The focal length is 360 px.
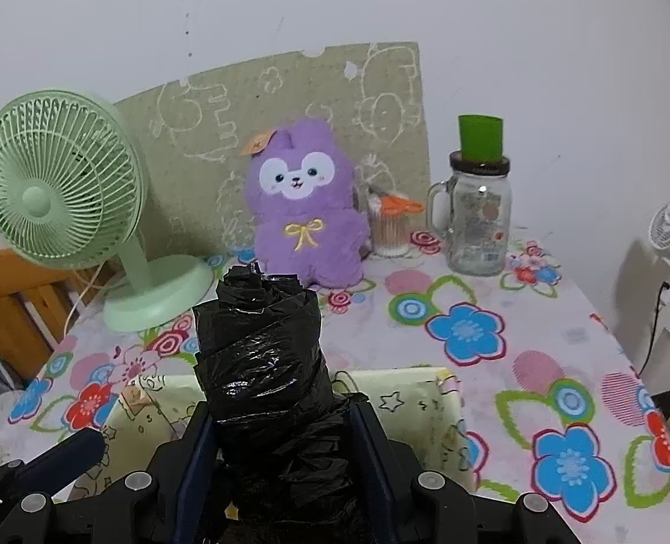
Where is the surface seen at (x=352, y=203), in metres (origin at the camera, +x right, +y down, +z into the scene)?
(0.023, -0.084, 0.436)

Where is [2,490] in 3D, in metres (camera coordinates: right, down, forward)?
(-0.123, 0.078, 0.071)

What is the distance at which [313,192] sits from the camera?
1.338 feet

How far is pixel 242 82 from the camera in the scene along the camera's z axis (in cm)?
43.2

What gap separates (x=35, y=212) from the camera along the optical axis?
26.4cm

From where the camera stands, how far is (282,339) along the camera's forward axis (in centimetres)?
9.8

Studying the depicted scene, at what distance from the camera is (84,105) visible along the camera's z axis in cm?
24.6

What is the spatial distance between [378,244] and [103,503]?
44.6 centimetres

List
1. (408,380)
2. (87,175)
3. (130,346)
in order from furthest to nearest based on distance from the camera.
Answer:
(130,346) > (87,175) > (408,380)

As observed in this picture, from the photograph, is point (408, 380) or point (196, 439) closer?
point (196, 439)

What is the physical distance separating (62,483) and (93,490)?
0.137 feet

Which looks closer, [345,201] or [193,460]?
[193,460]

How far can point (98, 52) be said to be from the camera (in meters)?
0.376

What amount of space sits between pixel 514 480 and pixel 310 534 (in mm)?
192

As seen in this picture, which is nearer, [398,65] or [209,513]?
[209,513]

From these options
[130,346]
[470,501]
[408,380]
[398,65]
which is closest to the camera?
[470,501]

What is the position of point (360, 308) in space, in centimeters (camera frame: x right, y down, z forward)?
(2.8, 3.9, 39.3)

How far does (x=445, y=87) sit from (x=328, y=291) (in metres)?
0.328

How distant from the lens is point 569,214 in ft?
1.723

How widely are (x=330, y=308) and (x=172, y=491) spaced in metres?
0.335

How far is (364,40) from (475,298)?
35.3 cm

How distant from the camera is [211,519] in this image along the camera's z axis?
8.7cm

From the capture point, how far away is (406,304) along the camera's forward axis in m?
0.389
